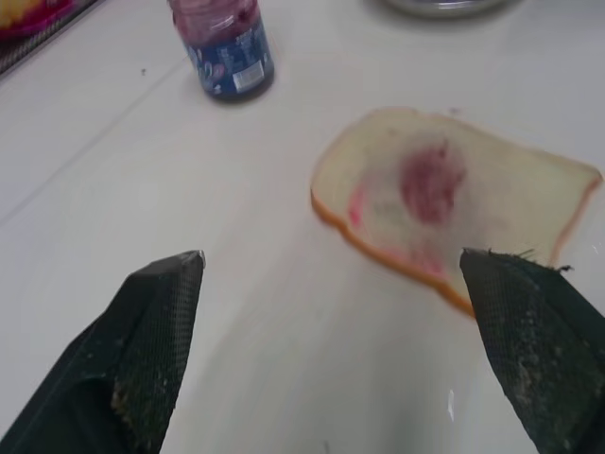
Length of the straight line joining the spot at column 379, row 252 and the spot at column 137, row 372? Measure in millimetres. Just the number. 145
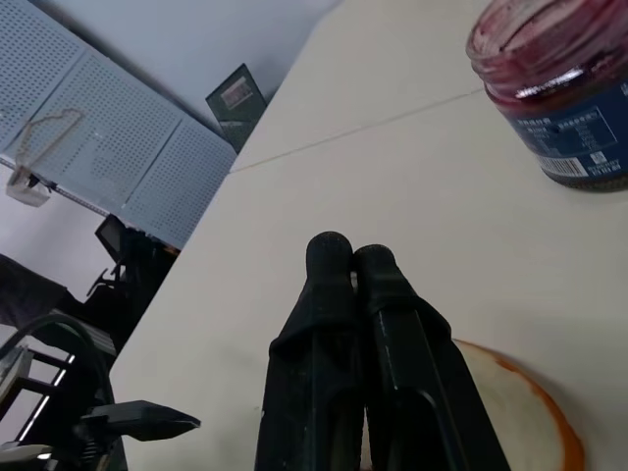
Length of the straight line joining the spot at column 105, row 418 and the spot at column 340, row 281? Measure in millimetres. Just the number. 198
